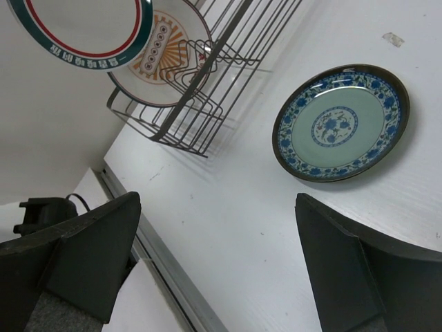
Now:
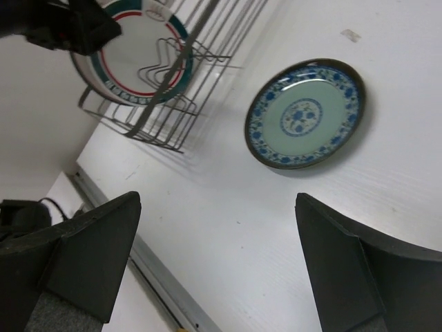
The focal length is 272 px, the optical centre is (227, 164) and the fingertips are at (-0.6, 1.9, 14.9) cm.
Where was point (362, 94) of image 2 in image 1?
[404, 104]
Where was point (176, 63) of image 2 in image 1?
[204, 66]
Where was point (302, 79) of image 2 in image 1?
[337, 86]
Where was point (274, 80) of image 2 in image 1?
[306, 86]
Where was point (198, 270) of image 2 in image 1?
[218, 279]
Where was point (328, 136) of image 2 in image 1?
[364, 149]
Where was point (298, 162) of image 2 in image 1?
[329, 174]
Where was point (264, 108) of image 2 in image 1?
[294, 114]
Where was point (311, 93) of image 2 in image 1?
[347, 100]
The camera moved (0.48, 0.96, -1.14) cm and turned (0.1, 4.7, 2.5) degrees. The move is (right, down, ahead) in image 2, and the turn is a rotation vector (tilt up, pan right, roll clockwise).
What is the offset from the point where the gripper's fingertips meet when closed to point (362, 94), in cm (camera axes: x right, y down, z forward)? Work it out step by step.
Match in image 1: (404, 104)
Lens distortion: small
Corrected for the turn = (404, 104) rotated by (-0.1, -4.7, -2.5) degrees = (371, 100)
Parallax in x = 371 − 362 = 9 px, too small to triangulate
Depth ≈ 28.6 cm
Right of the camera ≈ 14.4 cm
Down from the camera ≈ -7.4 cm
Offset = (right, down, depth) − fingertips = (14.4, -7.4, 28.6) − (-0.6, 1.9, 14.9) = (15.0, -9.3, 13.7) cm
Between the fingers? no
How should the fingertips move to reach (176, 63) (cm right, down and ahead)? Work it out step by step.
Match in image 1: (204, 66)
Lens distortion: small
Corrected for the turn = (204, 66) rotated by (-0.1, -4.7, -2.5) degrees = (177, 67)
Parallax in y = 67 − 63 = 4 px, too small to triangulate
Depth ≈ 35.2 cm
Right of the camera = (x − centre x) × depth ÷ focal length = (176 − 227) × 35.2 ÷ 272 = -6.6 cm
Down from the camera = (y − centre y) × depth ÷ focal length = (63 − 164) × 35.2 ÷ 272 = -13.1 cm
Offset = (right, down, depth) − fingertips = (-6.6, -13.1, 35.2) − (-0.6, 1.9, 14.9) = (-6.0, -15.0, 20.3) cm
Between the fingers? no
